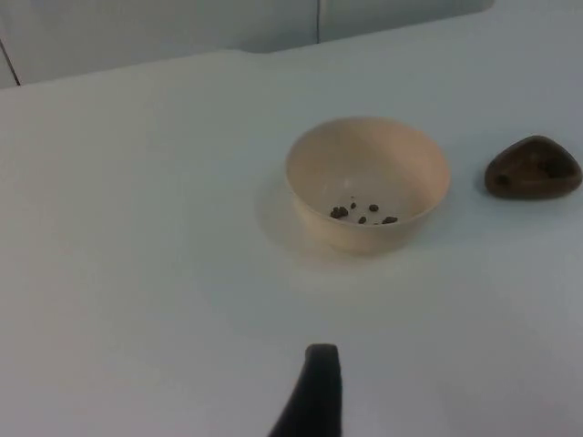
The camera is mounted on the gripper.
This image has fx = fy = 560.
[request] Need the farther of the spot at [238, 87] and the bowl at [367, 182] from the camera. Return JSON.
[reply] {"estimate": "spot at [238, 87]"}
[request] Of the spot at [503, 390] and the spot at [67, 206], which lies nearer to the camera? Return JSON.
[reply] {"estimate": "spot at [503, 390]"}
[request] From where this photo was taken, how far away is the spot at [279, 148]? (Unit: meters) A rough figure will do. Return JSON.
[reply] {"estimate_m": 0.61}
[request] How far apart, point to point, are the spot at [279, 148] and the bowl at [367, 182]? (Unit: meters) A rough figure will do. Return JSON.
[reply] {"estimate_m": 0.11}
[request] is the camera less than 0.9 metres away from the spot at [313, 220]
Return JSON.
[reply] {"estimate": true}
